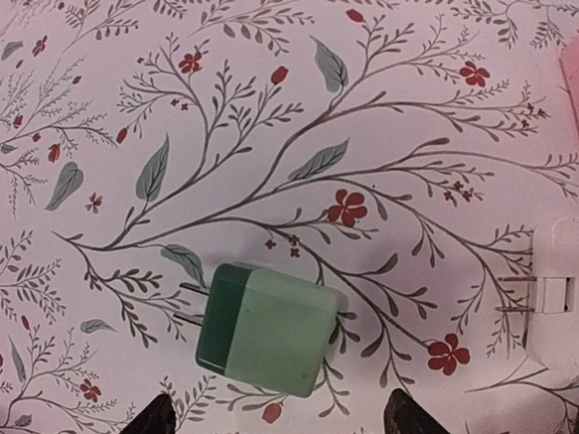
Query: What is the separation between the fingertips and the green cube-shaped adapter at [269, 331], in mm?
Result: The distance from the fingertips to the green cube-shaped adapter at [269, 331] is 28 millimetres.
